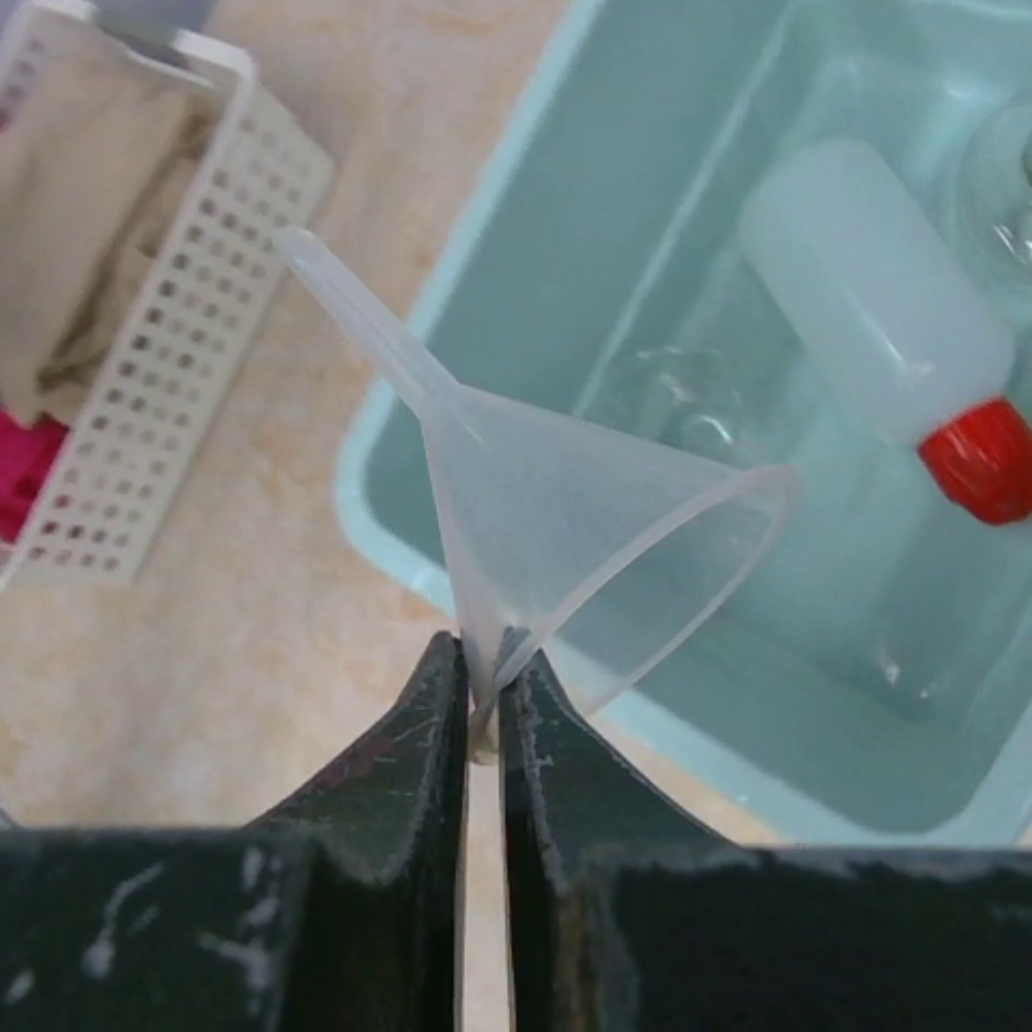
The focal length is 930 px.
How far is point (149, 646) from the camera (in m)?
0.517
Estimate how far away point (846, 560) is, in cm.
36.0
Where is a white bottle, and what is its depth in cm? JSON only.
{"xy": [906, 334], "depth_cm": 31.5}
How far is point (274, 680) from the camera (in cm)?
47.5
